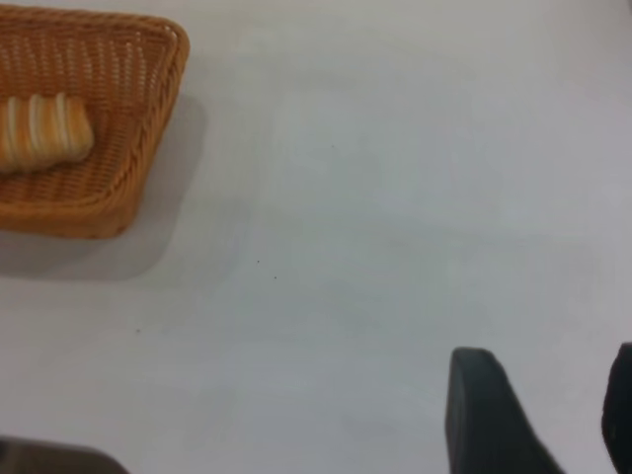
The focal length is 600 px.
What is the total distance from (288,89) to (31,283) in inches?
11.23

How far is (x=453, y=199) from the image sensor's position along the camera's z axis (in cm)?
51.2

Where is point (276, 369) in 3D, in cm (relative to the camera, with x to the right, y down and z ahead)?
(-2.5, 9.2, 43.2)

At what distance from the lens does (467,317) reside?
17.95 inches

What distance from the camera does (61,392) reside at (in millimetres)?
420

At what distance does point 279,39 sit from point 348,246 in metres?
0.251

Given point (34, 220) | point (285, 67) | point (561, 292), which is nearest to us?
point (34, 220)

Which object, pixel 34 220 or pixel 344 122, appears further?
pixel 344 122

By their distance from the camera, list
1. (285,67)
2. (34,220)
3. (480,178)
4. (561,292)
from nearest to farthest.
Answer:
(34,220), (561,292), (480,178), (285,67)

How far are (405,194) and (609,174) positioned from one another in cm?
18.2

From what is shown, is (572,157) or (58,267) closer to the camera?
(58,267)

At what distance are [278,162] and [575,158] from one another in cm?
26.3

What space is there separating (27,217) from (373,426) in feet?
0.893

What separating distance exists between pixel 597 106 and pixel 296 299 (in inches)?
13.70

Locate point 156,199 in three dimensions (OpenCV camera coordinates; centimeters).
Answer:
(-12.9, -3.5, 50.6)

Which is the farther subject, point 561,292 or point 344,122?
point 344,122

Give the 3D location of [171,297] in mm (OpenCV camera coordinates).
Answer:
(-106, 42, 459)

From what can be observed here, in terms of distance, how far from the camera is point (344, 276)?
472 millimetres

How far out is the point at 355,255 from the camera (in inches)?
18.98

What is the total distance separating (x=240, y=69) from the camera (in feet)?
1.925

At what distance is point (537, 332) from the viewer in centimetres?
45.1

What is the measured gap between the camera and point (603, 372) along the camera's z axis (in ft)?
1.429

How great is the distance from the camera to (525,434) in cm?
9.3
